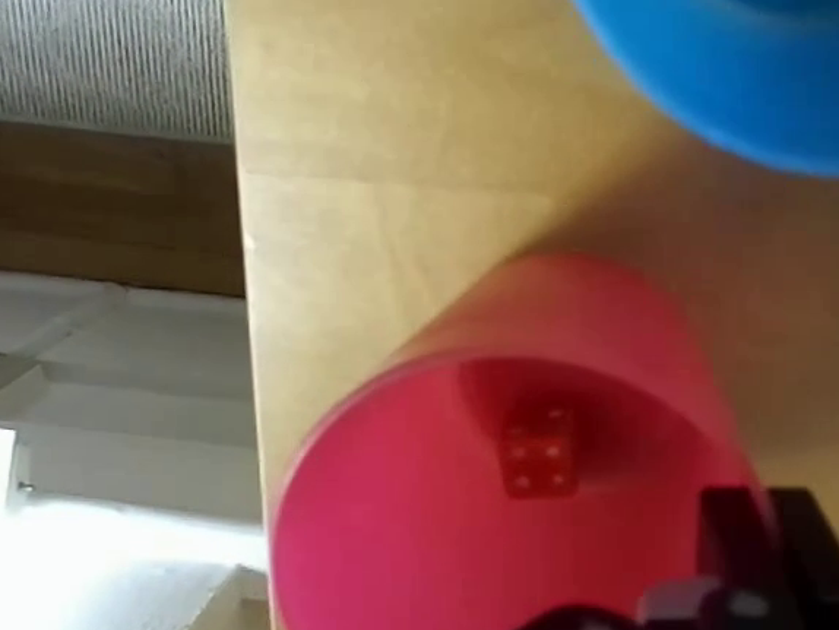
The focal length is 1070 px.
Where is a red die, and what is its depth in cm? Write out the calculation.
Pixel: (540, 427)
Edge pixels: (536, 401), (539, 497)
Apparent size = √((539 - 536)² + (497 - 401)²) = 96 px
Physical size ≈ 2.2 cm
Depth = focal length × physical size / apparent size = 1070 × 2.2 / 96 = 24.5 cm
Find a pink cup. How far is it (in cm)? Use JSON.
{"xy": [423, 559], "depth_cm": 21.0}
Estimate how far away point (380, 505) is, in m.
0.208
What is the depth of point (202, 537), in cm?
58.5
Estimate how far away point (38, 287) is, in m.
1.083
